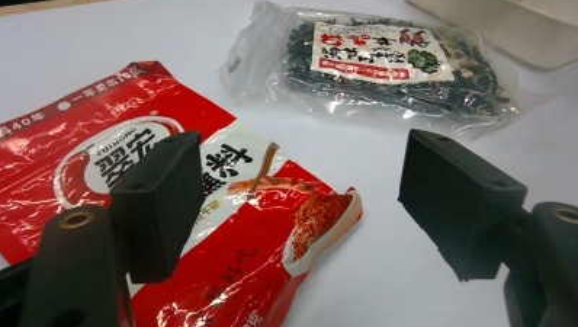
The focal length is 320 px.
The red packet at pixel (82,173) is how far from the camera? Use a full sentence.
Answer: The distance between the lens and the red packet at pixel (82,173) is 7 in.
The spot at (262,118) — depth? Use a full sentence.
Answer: From the lens, the spot at (262,118) is about 10 in away.
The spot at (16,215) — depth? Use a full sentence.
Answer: Relative to the camera, the spot at (16,215) sits at a depth of 7 in.
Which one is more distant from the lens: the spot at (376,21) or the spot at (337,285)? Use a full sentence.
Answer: Given the spot at (376,21) and the spot at (337,285), the farther one from the lens is the spot at (376,21).
